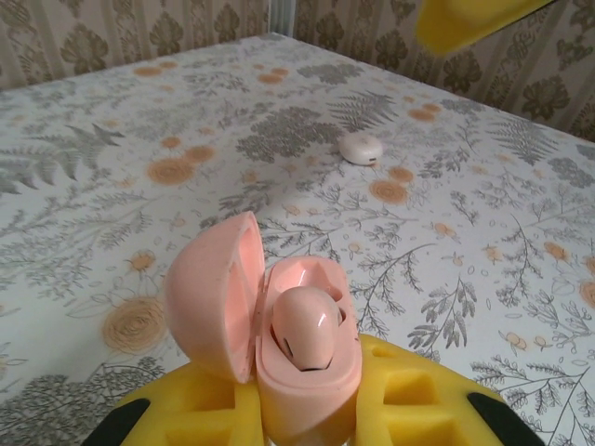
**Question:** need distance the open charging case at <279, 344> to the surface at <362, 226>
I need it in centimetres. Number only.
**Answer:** 26.7

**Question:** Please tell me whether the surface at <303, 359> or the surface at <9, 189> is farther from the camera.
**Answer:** surface at <9, 189>

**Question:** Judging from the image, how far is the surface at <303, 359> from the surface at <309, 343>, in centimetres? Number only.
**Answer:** 0.3

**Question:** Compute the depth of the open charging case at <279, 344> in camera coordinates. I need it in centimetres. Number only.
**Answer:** 6.9

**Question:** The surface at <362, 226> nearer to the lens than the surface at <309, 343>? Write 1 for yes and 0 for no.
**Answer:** 0

